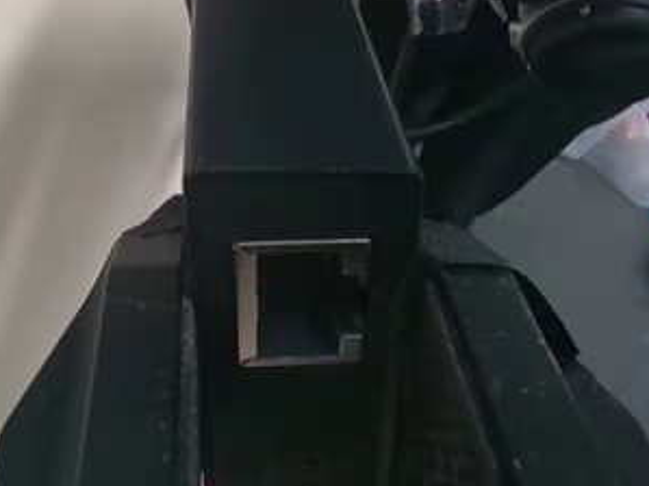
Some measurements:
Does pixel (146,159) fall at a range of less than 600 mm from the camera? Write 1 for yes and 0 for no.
1

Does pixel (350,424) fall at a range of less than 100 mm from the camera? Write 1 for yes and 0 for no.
1

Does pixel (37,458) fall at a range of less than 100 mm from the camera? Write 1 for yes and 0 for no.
1

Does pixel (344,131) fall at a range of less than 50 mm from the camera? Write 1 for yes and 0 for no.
0

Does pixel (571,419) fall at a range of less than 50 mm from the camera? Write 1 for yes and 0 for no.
0

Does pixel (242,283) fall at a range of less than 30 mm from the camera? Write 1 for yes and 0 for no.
0

